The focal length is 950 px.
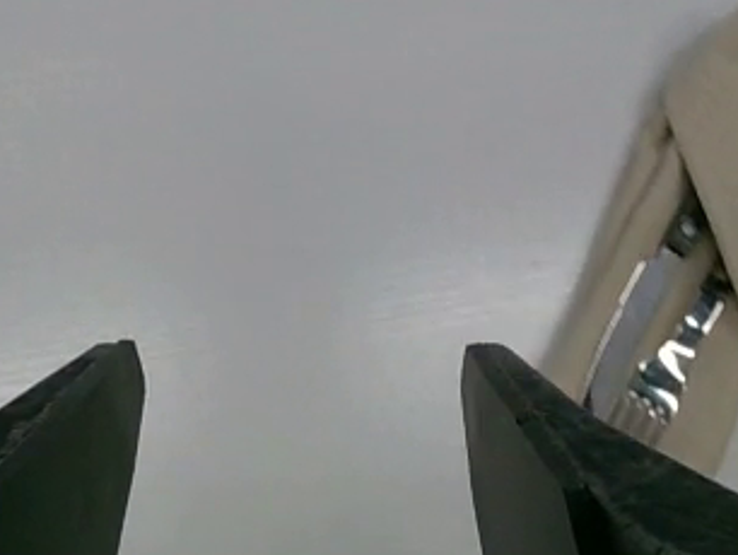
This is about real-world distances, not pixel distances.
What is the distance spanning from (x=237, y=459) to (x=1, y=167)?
6.59 inches

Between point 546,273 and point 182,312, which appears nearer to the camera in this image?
point 182,312

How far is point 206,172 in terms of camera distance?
1.417 ft

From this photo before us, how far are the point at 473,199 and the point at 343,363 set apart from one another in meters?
0.10

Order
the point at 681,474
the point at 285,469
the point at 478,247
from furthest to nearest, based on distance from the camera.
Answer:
the point at 478,247 > the point at 285,469 > the point at 681,474

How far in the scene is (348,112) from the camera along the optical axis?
0.45m

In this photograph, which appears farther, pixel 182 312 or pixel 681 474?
pixel 182 312

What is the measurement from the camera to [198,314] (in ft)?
1.38

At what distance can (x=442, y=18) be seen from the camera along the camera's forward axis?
46.8 cm

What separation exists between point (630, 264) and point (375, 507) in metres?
0.16

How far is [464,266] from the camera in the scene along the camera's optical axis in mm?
446

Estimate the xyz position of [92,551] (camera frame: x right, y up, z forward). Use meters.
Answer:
(-0.035, -0.035, 0.120)

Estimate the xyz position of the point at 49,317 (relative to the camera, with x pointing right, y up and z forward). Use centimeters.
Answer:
(-14.0, -1.7, 40.7)

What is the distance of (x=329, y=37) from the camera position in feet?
1.49

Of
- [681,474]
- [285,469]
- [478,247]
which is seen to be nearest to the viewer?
[681,474]

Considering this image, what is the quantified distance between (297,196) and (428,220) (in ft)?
0.20

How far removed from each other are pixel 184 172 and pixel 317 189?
62 millimetres

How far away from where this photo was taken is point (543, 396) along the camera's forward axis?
0.12m

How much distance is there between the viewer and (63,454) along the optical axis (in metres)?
0.11

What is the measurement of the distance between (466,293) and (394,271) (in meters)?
0.04

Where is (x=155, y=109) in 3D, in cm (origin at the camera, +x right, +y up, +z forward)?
(-9.9, 7.8, 43.3)

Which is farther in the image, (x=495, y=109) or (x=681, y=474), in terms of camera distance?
(x=495, y=109)

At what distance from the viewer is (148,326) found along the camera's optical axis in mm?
414
